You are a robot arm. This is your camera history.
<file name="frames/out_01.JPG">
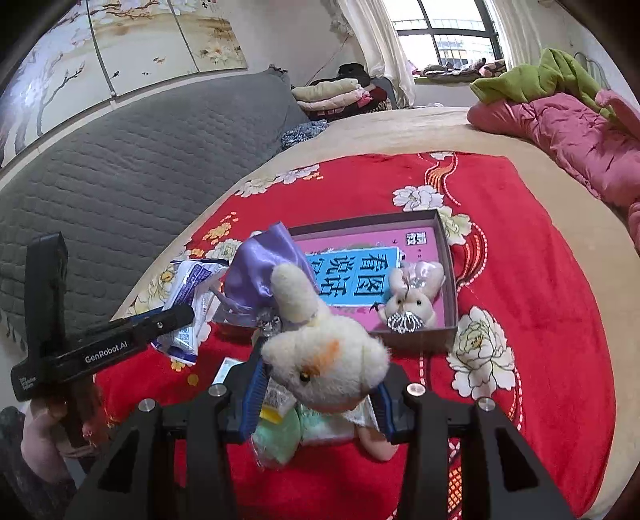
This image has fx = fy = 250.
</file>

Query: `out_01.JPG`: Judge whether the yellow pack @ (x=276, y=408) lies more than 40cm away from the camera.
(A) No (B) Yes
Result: (A) No
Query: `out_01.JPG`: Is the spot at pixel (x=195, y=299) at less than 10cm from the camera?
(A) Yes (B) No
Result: (B) No
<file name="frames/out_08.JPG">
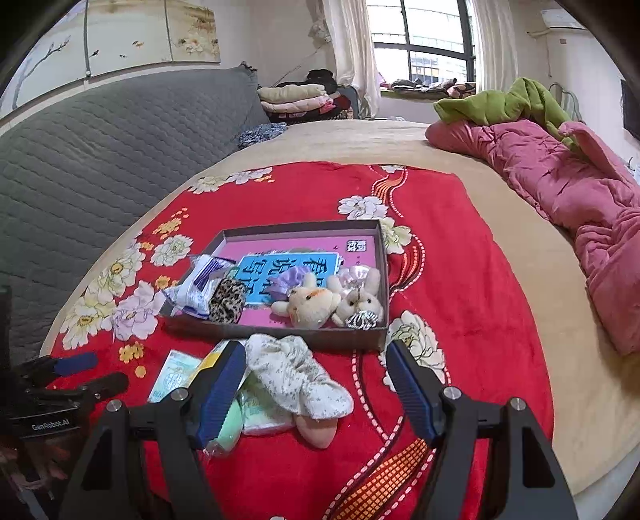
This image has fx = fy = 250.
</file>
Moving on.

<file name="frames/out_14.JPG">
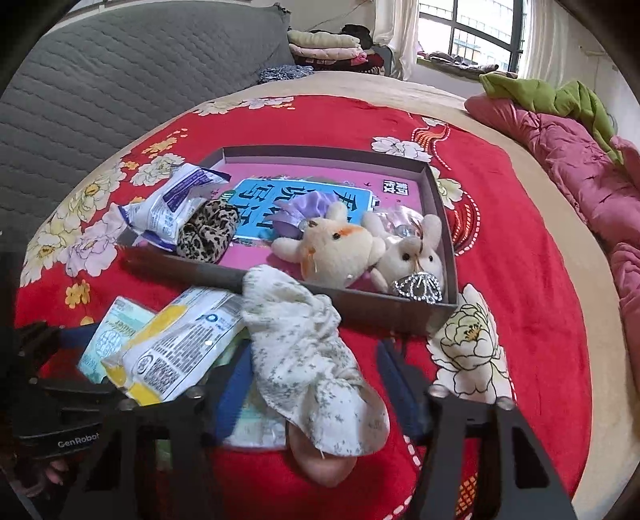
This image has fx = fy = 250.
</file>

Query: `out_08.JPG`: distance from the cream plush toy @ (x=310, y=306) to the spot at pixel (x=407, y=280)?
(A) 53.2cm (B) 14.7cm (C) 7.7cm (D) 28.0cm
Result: (B) 14.7cm
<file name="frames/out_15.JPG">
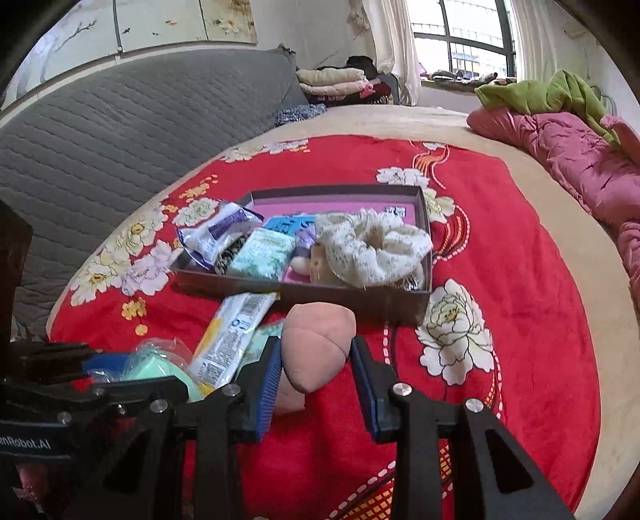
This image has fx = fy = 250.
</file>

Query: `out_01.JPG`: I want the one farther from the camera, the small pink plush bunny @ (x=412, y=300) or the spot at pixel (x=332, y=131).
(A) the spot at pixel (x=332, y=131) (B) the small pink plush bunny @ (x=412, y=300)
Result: (A) the spot at pixel (x=332, y=131)
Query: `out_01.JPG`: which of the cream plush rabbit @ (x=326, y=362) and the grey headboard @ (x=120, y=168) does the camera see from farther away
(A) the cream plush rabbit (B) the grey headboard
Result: (B) the grey headboard
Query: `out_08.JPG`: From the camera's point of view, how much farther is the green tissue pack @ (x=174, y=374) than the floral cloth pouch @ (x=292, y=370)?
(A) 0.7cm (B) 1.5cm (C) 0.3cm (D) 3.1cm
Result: (D) 3.1cm
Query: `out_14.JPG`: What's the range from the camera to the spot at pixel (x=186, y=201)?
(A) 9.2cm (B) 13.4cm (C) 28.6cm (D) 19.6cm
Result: (D) 19.6cm
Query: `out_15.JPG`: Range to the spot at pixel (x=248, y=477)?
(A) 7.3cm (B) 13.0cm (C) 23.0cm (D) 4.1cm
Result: (B) 13.0cm
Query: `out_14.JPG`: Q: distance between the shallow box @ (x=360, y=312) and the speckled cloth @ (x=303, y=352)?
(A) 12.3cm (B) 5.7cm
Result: (B) 5.7cm
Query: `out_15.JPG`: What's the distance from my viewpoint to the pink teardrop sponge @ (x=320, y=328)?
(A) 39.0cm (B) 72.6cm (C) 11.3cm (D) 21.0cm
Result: (C) 11.3cm
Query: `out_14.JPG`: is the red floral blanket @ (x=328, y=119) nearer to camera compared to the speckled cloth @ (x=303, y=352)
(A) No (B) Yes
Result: (A) No
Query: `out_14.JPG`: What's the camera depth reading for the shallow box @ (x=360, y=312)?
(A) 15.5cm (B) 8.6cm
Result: (A) 15.5cm
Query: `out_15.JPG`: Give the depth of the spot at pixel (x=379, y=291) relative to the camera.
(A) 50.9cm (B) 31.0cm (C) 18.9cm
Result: (C) 18.9cm
